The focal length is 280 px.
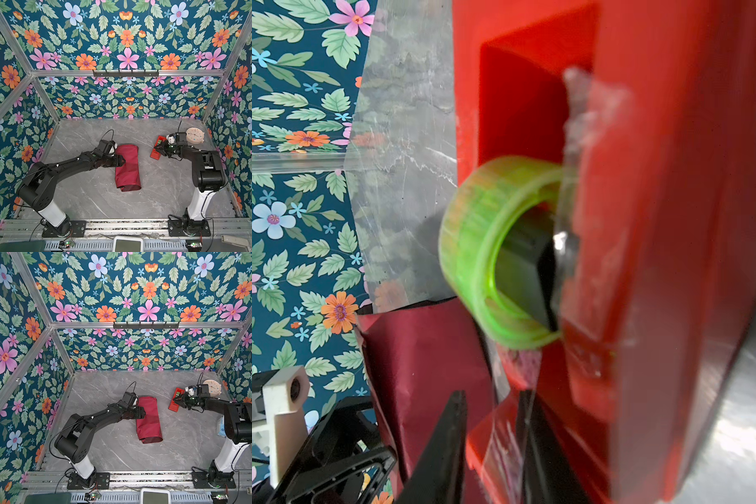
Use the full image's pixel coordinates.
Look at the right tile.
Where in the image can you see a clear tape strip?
(509, 440)

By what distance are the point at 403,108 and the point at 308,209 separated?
0.599 metres

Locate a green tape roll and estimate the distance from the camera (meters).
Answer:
(470, 244), 0.056 meters

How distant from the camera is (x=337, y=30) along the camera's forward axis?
359 millimetres

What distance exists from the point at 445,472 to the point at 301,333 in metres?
0.819

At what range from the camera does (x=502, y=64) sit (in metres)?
0.062

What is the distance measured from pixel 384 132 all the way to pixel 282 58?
0.207m

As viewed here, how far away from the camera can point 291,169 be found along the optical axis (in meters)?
0.684

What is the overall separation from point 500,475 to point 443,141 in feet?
0.677

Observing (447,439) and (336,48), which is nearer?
(447,439)

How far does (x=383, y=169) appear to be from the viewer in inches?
15.23

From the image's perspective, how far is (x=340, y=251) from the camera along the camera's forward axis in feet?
2.466

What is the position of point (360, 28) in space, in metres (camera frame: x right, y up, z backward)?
(-0.196, 0.284, -0.363)

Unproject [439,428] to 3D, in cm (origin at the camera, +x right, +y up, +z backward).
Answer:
(-1.7, -4.4, -7.6)

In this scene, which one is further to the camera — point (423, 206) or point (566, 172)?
point (423, 206)

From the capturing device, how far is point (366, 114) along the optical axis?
416mm

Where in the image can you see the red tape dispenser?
(680,218)

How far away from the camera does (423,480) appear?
0.196ft

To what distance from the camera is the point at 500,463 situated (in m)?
0.096

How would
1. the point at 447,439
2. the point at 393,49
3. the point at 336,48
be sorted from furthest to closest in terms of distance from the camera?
the point at 336,48 → the point at 393,49 → the point at 447,439
